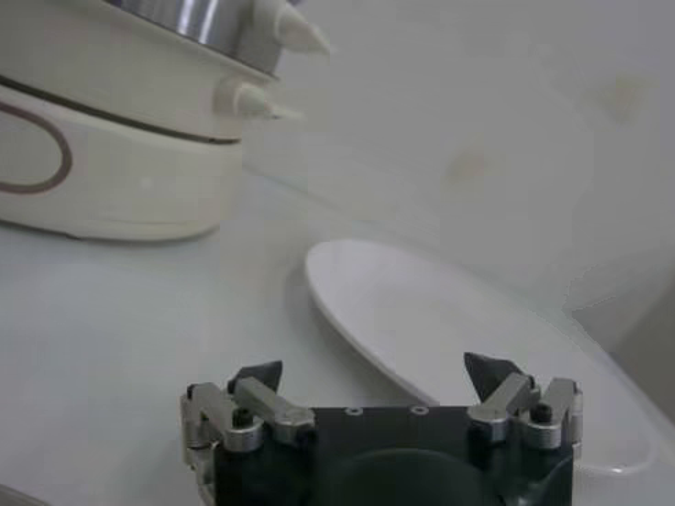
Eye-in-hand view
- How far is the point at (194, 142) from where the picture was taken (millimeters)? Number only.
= 332
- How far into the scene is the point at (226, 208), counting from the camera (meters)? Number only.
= 0.421
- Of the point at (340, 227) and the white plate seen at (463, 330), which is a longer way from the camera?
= point at (340, 227)
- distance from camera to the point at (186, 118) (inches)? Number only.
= 12.4
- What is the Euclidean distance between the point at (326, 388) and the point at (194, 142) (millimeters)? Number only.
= 197
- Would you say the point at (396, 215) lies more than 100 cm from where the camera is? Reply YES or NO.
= NO
